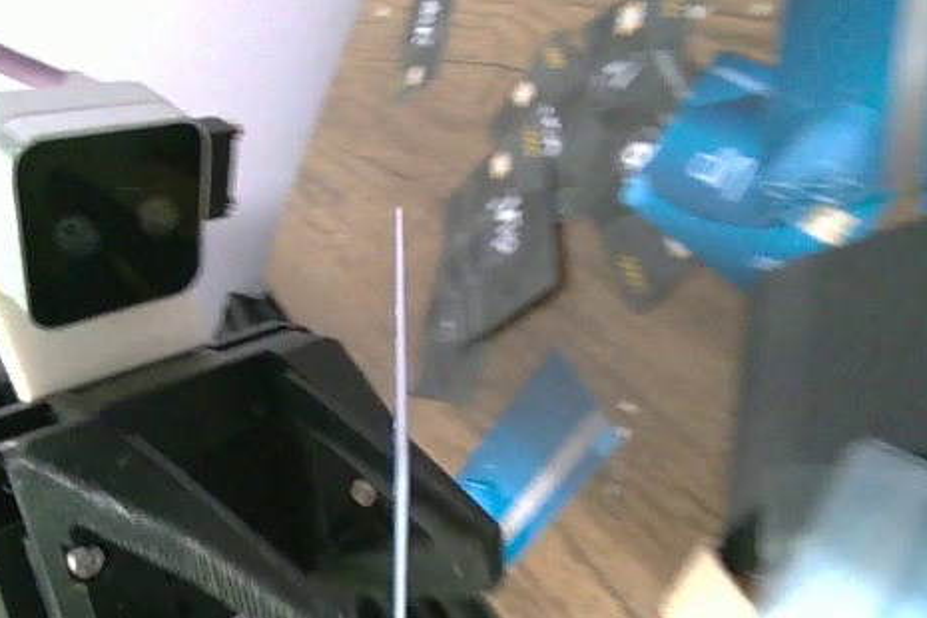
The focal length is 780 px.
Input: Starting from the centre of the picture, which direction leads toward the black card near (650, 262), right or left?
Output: right
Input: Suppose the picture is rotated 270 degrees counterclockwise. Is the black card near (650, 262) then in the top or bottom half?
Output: bottom
